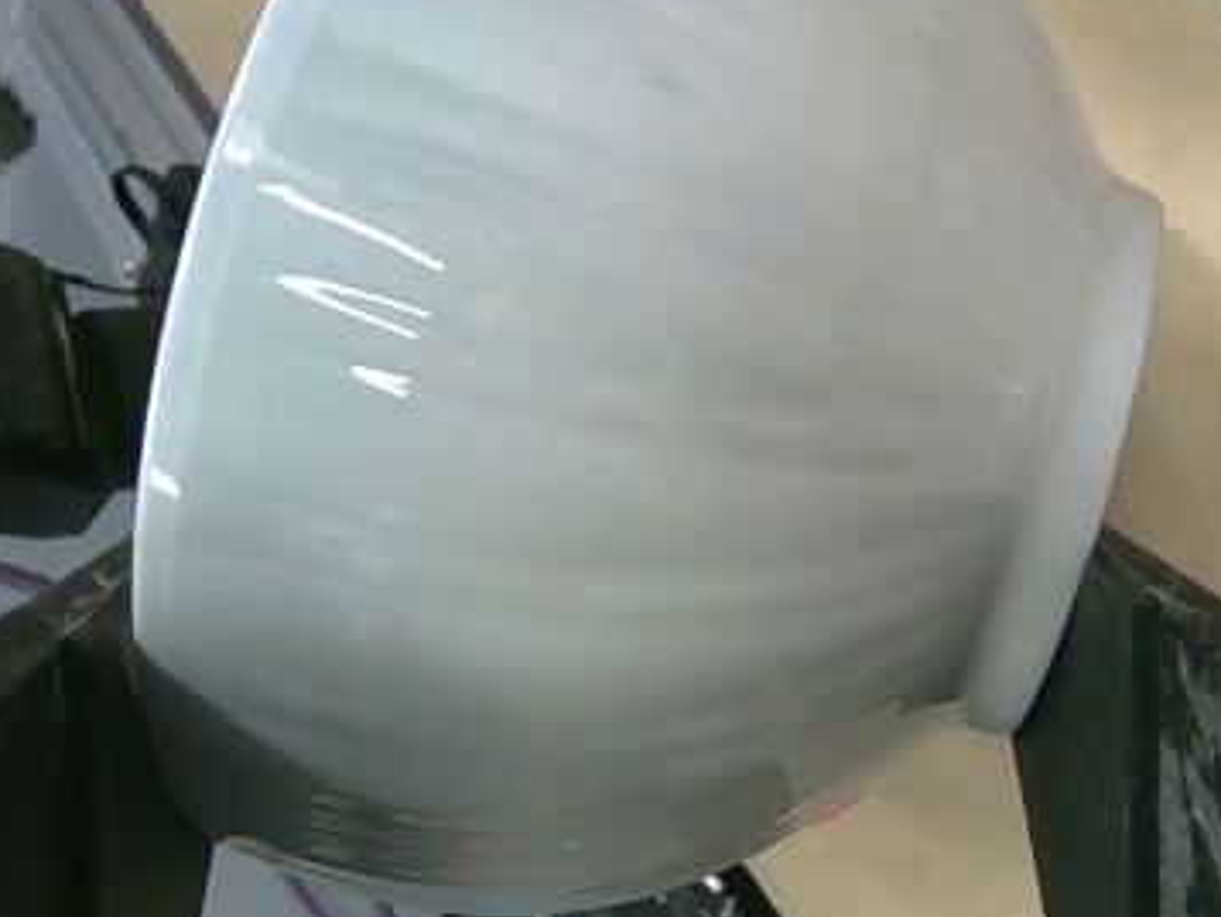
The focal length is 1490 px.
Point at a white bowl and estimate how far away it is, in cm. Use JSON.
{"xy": [658, 340], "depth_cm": 9.8}
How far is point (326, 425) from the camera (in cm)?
9.7
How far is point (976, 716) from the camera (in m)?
0.122
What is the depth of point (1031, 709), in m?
0.130
